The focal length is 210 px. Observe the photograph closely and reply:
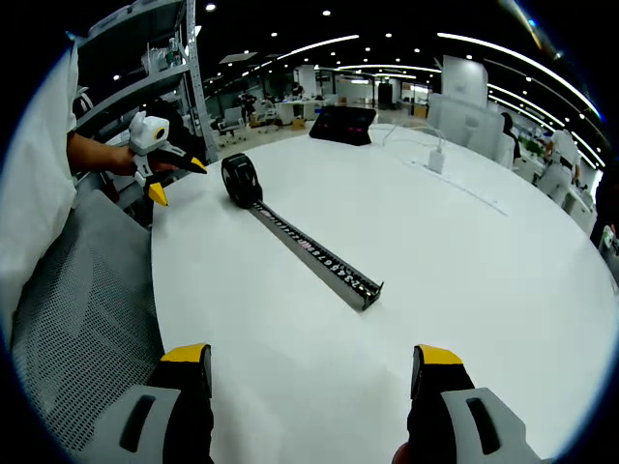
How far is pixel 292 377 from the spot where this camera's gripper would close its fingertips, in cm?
4.4

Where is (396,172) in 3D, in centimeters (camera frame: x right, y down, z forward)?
(18.4, -16.0, 40.2)

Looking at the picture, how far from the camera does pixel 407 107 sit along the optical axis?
13.726ft

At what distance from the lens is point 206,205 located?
37.4cm

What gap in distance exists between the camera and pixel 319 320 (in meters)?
0.170

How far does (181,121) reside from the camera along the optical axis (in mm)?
798

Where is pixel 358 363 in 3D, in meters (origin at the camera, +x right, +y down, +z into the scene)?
(0.036, 0.092, 0.137)

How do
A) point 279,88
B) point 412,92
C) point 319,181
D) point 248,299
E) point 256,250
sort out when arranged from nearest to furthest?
point 248,299
point 256,250
point 319,181
point 412,92
point 279,88

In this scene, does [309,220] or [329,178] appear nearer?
[309,220]

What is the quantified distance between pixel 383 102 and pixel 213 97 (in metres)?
4.661

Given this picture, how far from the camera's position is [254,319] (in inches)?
6.92

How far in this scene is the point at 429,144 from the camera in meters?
0.610

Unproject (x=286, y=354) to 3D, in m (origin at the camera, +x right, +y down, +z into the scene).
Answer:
(-0.020, 0.087, 0.148)

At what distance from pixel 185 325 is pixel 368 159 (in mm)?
500

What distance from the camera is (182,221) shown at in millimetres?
339

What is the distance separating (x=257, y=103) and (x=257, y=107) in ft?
0.413

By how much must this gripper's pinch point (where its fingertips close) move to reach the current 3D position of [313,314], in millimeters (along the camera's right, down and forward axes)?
(-2, 0, 50)

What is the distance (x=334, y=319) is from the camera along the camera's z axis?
0.170 m

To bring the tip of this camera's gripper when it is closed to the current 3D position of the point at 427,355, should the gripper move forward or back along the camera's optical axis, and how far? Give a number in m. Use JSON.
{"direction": "back", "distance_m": 0.036}

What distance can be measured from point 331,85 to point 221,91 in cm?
308.3

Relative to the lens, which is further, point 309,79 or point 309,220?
point 309,79

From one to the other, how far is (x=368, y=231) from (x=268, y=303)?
15.5cm

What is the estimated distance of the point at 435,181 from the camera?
1.197 ft

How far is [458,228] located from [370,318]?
203 mm

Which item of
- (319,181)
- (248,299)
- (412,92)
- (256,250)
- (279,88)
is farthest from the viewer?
(279,88)

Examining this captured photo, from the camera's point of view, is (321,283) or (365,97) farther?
(365,97)

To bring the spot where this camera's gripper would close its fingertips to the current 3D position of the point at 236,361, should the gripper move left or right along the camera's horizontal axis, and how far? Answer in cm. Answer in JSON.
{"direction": "left", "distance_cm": 6.7}
